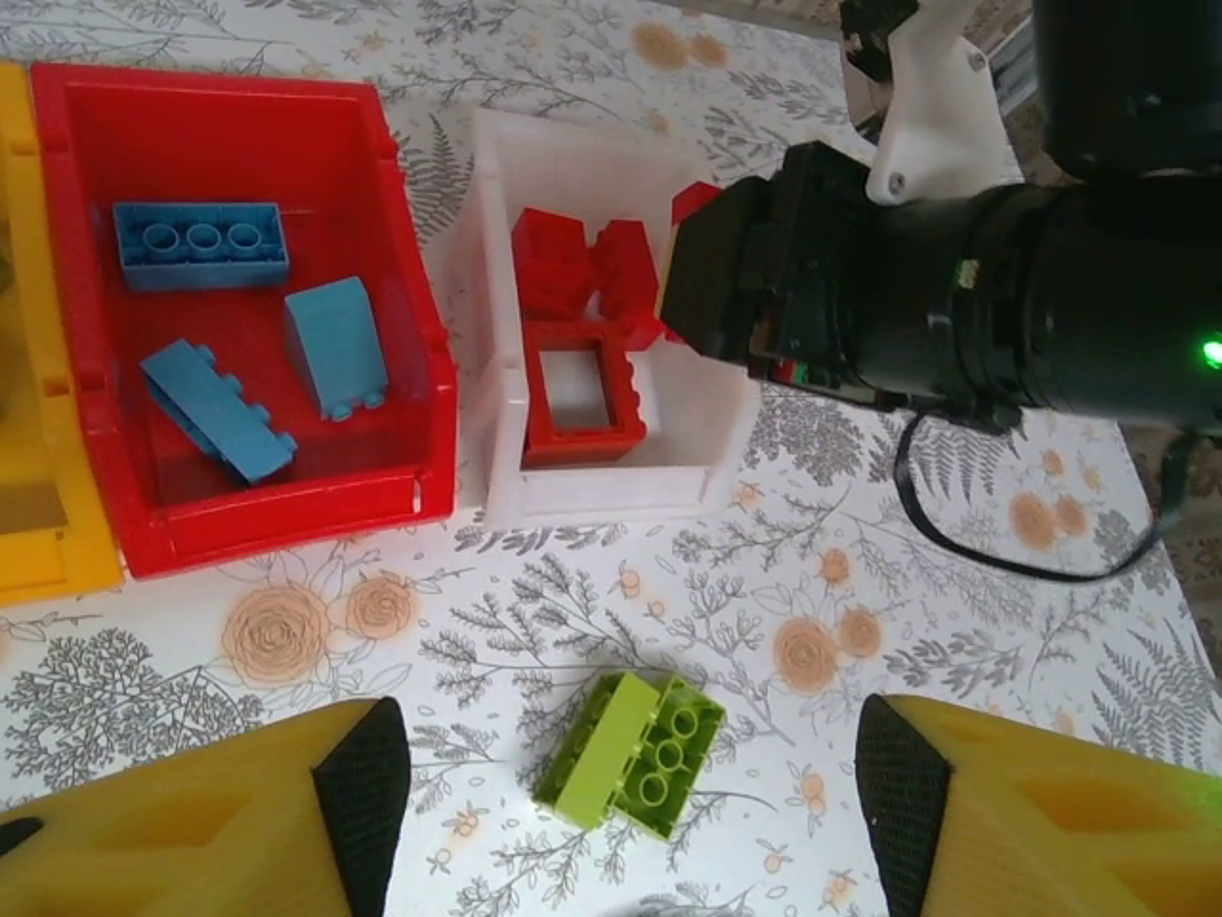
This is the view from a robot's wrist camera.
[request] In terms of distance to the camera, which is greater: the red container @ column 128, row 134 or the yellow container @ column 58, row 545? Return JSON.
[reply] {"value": "red container"}
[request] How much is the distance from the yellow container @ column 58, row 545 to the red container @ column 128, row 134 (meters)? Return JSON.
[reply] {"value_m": 0.160}
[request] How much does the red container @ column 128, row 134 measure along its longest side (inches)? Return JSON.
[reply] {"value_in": 7.1}
